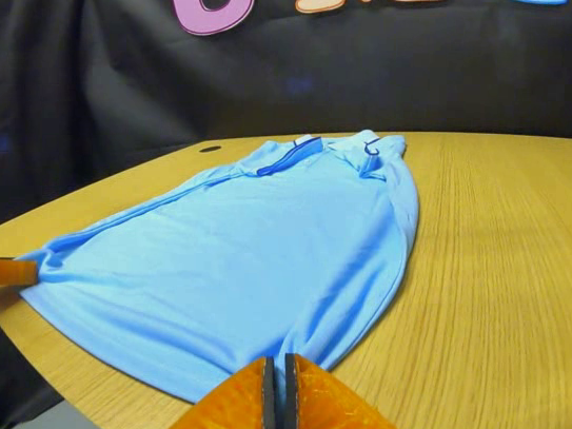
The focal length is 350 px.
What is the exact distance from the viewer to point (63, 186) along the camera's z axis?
2.953 feet

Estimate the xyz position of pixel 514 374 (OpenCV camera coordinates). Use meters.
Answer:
(0.114, 0.089, 0.120)

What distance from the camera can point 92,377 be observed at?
0.158 metres

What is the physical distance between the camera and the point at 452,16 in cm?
53.2

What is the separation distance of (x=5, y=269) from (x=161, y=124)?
2.618ft

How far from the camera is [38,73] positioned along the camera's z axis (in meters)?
0.732

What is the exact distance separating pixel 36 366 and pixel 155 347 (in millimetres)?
99

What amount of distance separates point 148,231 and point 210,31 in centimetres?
68.7

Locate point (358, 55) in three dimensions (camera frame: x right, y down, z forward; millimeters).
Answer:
(163, -402, 665)

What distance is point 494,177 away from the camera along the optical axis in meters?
0.367

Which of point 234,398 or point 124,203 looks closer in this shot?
point 234,398

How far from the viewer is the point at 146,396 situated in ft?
0.482

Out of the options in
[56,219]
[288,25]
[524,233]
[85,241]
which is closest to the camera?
[524,233]

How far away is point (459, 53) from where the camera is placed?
569 millimetres

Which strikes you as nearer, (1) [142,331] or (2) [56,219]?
(1) [142,331]

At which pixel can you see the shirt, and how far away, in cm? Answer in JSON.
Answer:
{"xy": [247, 253], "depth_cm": 27.8}

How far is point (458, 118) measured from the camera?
645mm

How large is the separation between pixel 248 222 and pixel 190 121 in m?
0.691
